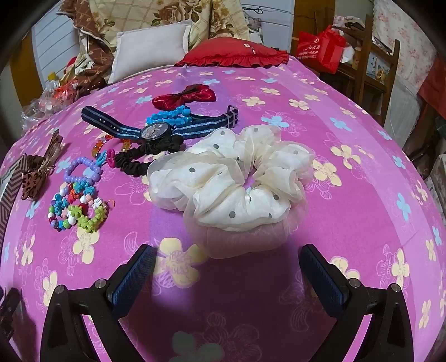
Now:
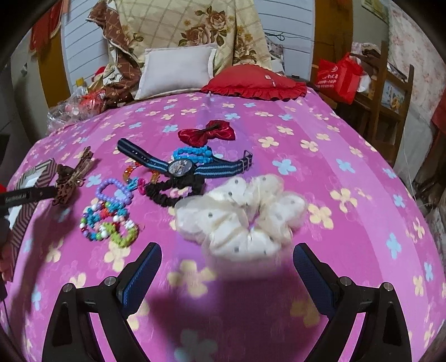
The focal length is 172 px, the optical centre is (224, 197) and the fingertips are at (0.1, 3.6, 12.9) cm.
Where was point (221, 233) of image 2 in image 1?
[209, 192]
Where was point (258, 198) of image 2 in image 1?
[252, 150]
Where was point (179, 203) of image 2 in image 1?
[153, 166]
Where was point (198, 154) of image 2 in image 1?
[175, 117]
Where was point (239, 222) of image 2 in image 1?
[231, 178]
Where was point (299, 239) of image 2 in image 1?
[308, 198]
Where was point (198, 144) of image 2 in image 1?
[175, 107]
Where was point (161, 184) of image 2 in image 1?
[132, 151]
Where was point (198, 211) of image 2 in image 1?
[176, 169]
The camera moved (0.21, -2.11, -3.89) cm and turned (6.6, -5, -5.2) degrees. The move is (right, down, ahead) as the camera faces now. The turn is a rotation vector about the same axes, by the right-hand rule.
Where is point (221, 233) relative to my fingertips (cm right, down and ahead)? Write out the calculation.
Match in image 1: (209, 192)
Lens distortion: small
Corrected for the turn = (209, 192) rotated by (-6.6, 5, 5.2) degrees = (224, 211)
Disparity in y = 211 - 233 = -22 px
Pixels from centre = 211 - 197 = 14 px
Depth = (focal length * move down - pixels from centre * move ahead) / disparity = (172 * (-2.11) - 14 * (-3.89)) / (-22) = (-362.92 - (-54.46)) / (-22) = -308.46 / (-22) = 14.0 cm
Right of the camera = (x - centre x) * depth / focal length = (221 - 224) * 14.0 / 172 = -0.2 cm
Down from the camera = (y - centre y) * depth / focal length = (233 - 197) * 14.0 / 172 = 2.9 cm
Offset = (right, down, depth) - fingertips = (-0.2, 2.9, 14.0) - (0.1, 3.6, 12.9) = (-0.3, -0.7, 1.1) cm
Is that point where the fingertips would close? maybe
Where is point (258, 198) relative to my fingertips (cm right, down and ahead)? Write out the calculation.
Match in image 1: (252, 150)
Lens distortion: small
Corrected for the turn = (252, 150) rotated by (-6.6, 5, 5.2) degrees = (270, 173)
Disparity in y = 173 - 198 = -25 px
Pixels from centre = 173 - 197 = -24 px
Depth = (focal length * move down - pixels from centre * move ahead) / disparity = (172 * (-2.11) - (-24) * (-3.89)) / (-25) = (-362.92 - 93.36) / (-25) = -456.28 / (-25) = 18.3 cm
Right of the camera = (x - centre x) * depth / focal length = (258 - 224) * 18.3 / 172 = 3.6 cm
Down from the camera = (y - centre y) * depth / focal length = (198 - 197) * 18.3 / 172 = 0.1 cm
Offset = (right, down, depth) - fingertips = (3.6, 0.1, 18.3) - (0.1, 3.6, 12.9) = (3.5, -3.5, 5.4) cm
Is that point where the fingertips would close? no
